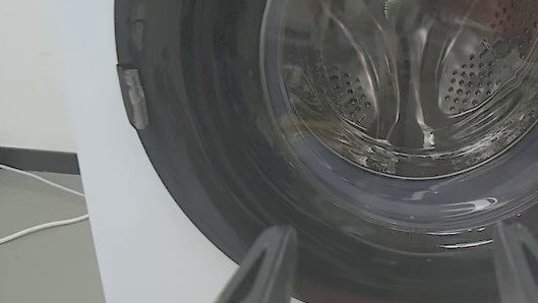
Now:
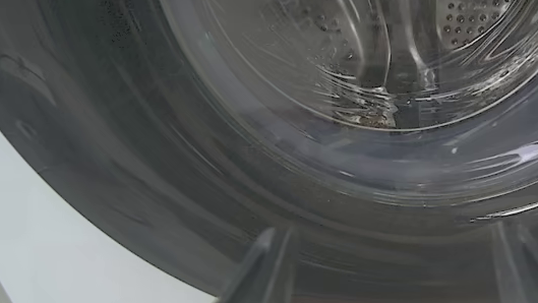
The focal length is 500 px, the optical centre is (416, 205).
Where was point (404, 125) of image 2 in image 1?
[403, 174]
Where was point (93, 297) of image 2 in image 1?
[158, 266]
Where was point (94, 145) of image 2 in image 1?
[200, 163]
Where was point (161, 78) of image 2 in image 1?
[249, 125]
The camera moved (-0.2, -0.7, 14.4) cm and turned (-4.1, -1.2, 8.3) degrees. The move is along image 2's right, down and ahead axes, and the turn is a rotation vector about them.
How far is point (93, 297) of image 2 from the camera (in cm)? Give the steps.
Match in image 1: (158, 266)
Lens distortion: small
Without the rotation = (158, 266) rotated by (4.1, 1.2, -8.3) degrees = (182, 265)
Shift in x = 182 - 93 = 89 px
Pixels from centre = 182 - 416 = -234 px
Depth = (focal length * move right - pixels from centre * move ahead) / shift = (500 * (-0.2) - (-234) * 14.4) / 89 = (-100 - (-3369.6)) / 89 = 3269.6 / 89 = 36.7 cm
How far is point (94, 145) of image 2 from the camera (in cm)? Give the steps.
Match in image 1: (200, 163)
Lens distortion: small
Without the rotation = (200, 163) rotated by (4.1, 1.2, -8.3) degrees = (205, 158)
Shift in x = 205 - 94 = 111 px
Pixels from centre = 205 - 416 = -211 px
Depth = (focal length * move right - pixels from centre * move ahead) / shift = (500 * (-0.2) - (-211) * 14.4) / 111 = (-100 - (-3038.4)) / 111 = 2938.4 / 111 = 26.5 cm
